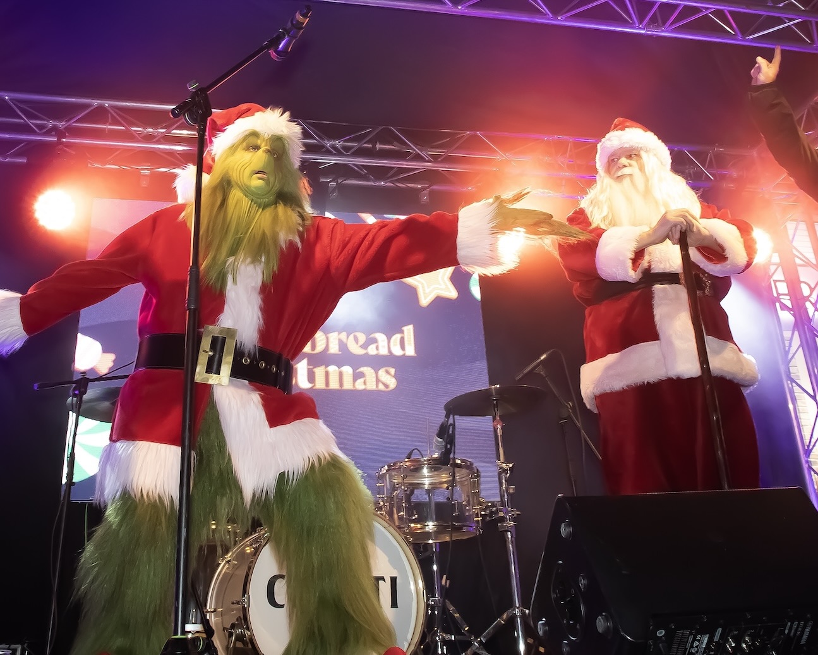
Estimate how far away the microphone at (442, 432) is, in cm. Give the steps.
Edges: (445, 413), (433, 456)
Actual span across the line of sight ≈ 25.8 cm
Apparent span = √((445 − 433)² + (456 − 413)²) = 45 px
Focal length ≈ 660 px
Depth = focal length × actual span / apparent span = 660 × 25.8 / 45 = 378.4 cm
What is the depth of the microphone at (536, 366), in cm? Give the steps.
Edges: (516, 380), (557, 350)
Actual span across the line of sight ≈ 32.2 cm
Apparent span = √((557 − 516)² + (380 − 350)²) = 51 px
Depth = focal length × actual span / apparent span = 660 × 32.2 / 51 = 416.7 cm
